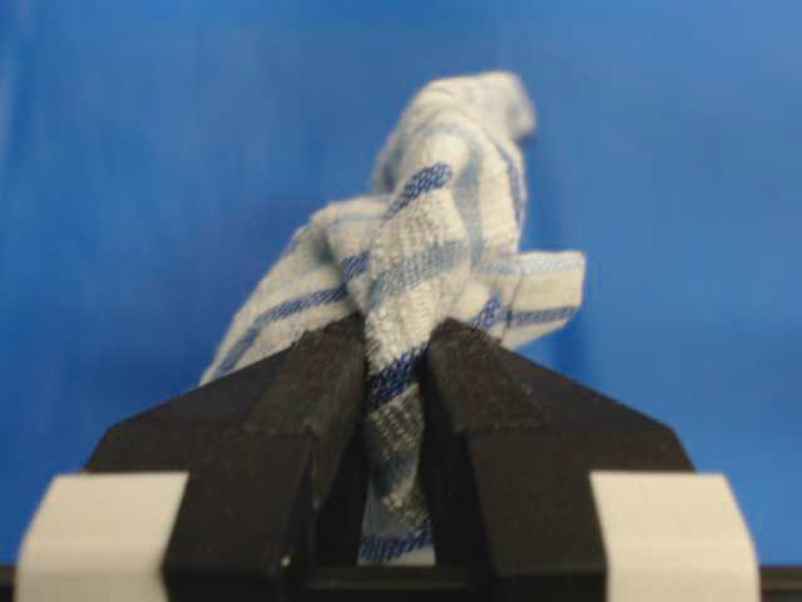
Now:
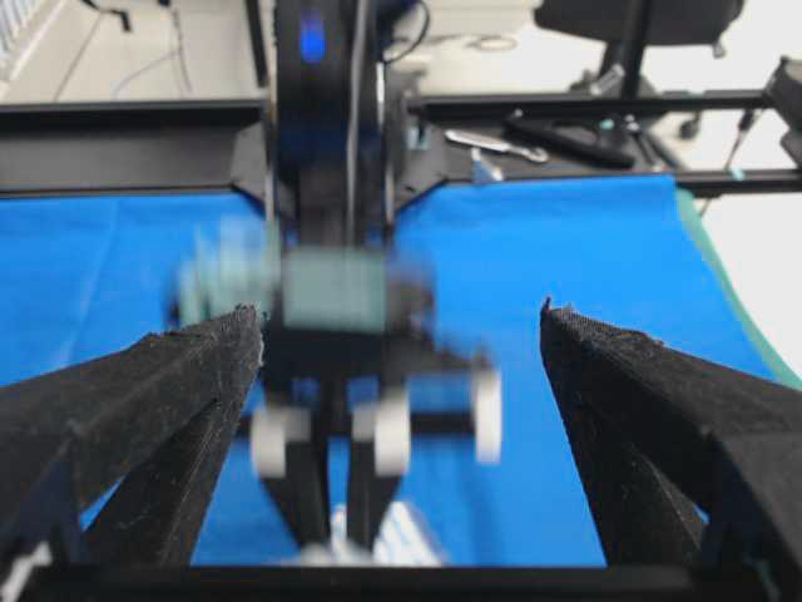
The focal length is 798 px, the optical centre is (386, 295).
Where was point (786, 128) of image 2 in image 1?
out of view
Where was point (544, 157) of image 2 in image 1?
out of view
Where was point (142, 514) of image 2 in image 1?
on the gripper
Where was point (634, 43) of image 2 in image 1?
out of view
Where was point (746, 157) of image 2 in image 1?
out of view
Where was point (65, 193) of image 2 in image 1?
out of view
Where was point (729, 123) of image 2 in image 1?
out of view
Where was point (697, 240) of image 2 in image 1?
out of view
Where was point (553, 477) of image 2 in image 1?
[670, 301]
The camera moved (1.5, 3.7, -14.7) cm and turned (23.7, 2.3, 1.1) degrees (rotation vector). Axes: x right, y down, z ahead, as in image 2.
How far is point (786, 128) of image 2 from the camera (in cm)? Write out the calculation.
Same point in image 1: out of view, so can't triangulate
Estimated depth ≈ 87.9 cm
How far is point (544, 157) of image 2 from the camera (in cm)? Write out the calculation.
Same point in image 1: out of view, so can't triangulate
Estimated depth ≈ 82.0 cm
